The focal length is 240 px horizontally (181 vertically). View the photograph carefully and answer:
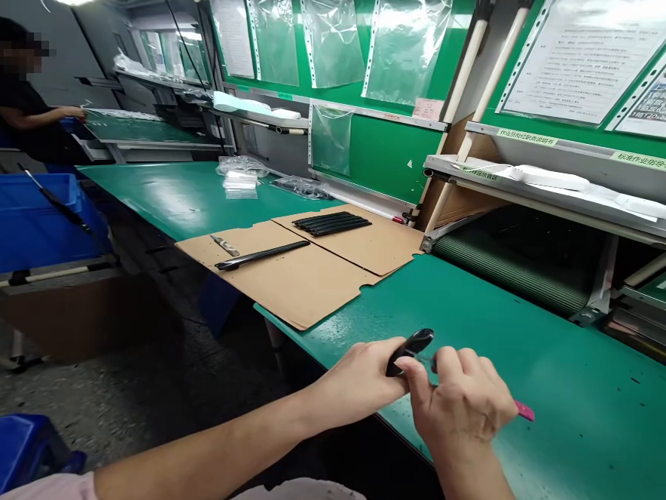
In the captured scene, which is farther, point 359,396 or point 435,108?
point 435,108

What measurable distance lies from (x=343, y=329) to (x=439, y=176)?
0.528 meters

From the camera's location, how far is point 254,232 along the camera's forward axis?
144.5 cm

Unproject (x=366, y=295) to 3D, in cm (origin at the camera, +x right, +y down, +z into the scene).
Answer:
(7.8, 14.0, 55.8)

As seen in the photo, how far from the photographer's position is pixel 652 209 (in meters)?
0.278

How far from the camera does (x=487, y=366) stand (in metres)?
0.217

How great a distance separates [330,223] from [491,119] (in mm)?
612

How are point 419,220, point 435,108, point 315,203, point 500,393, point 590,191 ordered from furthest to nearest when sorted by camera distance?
point 315,203 > point 419,220 > point 435,108 > point 590,191 > point 500,393

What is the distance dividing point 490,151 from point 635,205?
1.358 ft

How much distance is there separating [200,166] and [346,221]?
110.4cm

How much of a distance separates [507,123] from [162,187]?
4.266 feet

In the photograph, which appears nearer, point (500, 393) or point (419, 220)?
point (500, 393)

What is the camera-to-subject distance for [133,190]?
114.2 cm

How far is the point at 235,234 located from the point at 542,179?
137.6 centimetres

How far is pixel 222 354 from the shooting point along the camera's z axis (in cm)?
141.9

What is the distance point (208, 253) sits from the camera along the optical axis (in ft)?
2.353

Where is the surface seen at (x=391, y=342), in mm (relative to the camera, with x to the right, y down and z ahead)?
(63, 134, 256)

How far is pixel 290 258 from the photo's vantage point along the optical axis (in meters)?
0.688

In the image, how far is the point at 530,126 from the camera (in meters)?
0.450

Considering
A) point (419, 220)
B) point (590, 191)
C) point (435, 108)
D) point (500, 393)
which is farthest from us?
point (419, 220)

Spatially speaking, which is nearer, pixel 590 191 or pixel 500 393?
pixel 500 393

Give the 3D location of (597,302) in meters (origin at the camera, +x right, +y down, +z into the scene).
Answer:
(0.604, 0.166, 0.419)

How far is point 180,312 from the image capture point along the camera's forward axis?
1695mm
